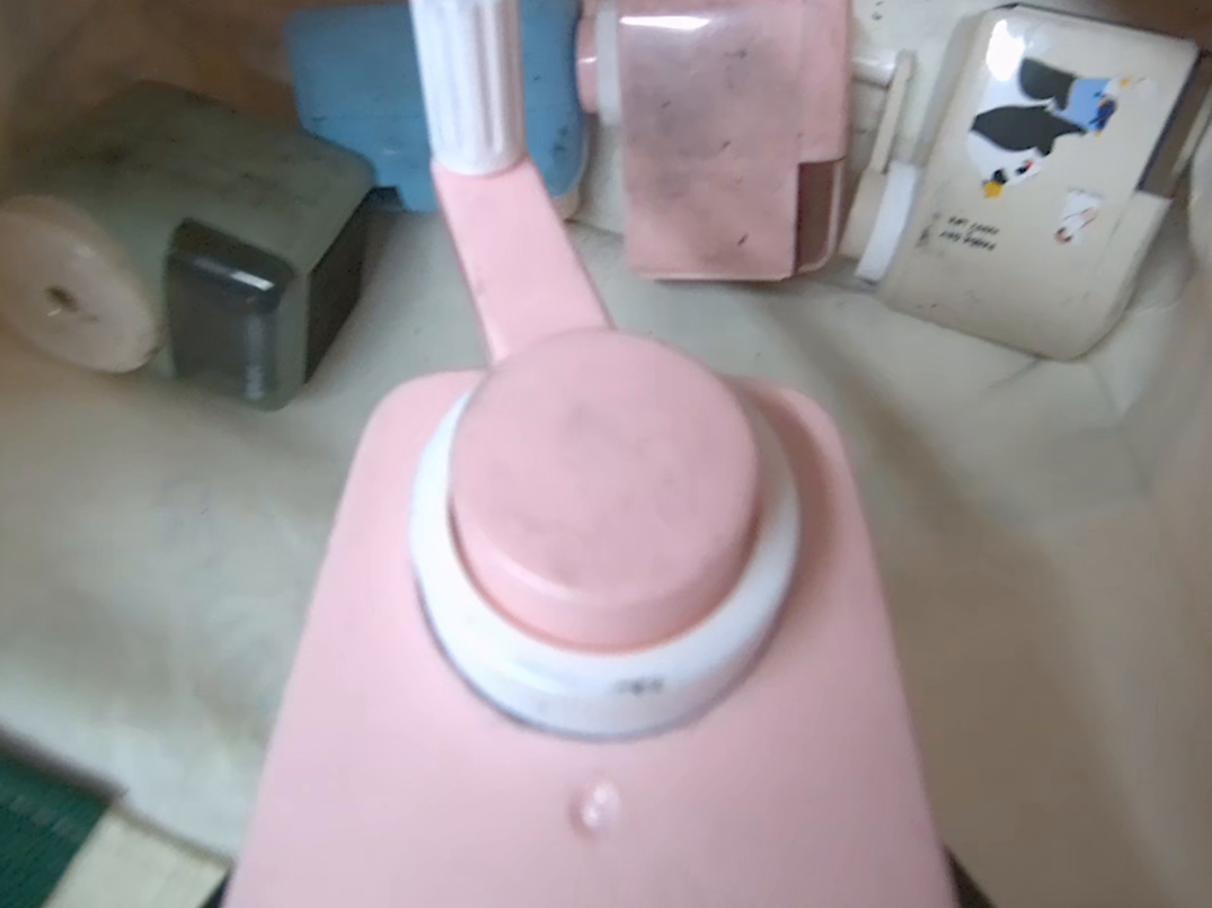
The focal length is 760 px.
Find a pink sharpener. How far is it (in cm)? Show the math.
Location: (711, 63)
Edges: (578, 90), (849, 97)
Size in the image = √((849 - 578)² + (97 - 90)²) = 271 px
True size ≈ 7.4 cm
Depth = focal length · true size / size in the image = 760 · 7.4 / 271 = 20.8 cm
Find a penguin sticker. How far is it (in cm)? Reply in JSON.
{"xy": [1013, 139], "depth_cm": 19.3}
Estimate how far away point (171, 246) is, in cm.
18.5
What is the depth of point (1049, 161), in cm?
19.2
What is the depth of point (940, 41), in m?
0.221
